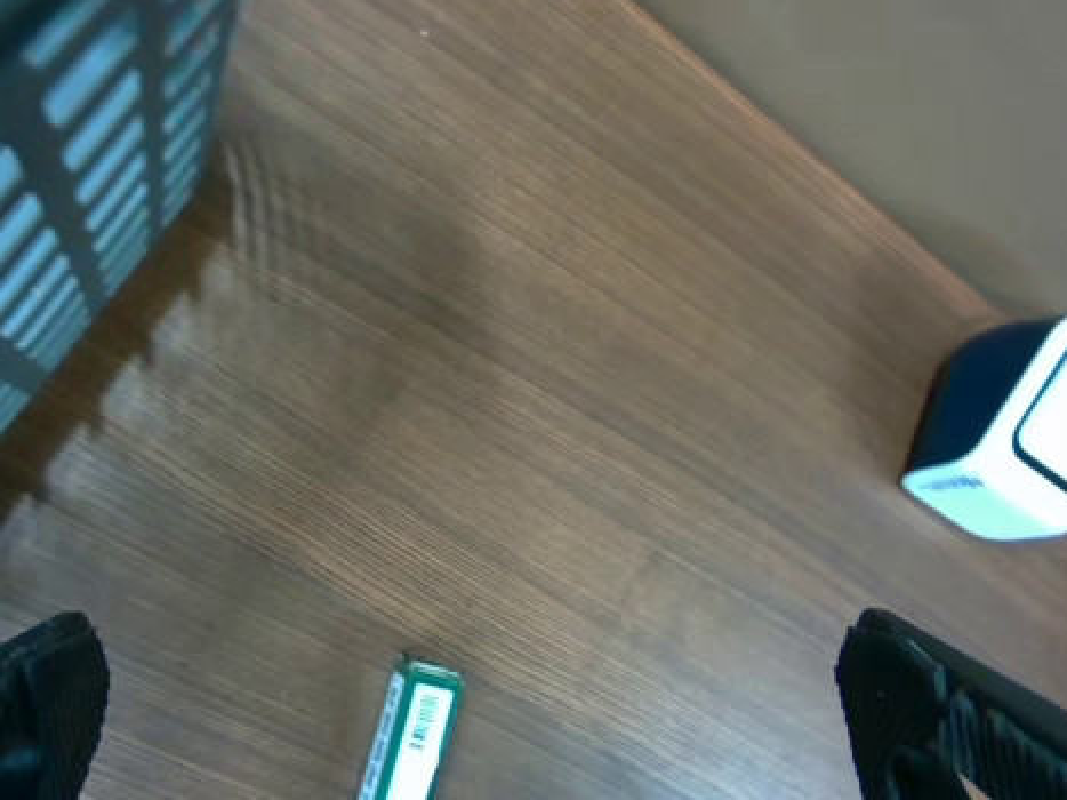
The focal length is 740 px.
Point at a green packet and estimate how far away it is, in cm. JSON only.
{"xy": [421, 700], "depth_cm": 32.1}
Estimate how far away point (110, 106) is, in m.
0.17
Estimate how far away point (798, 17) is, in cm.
41.6
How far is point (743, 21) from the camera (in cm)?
43.5
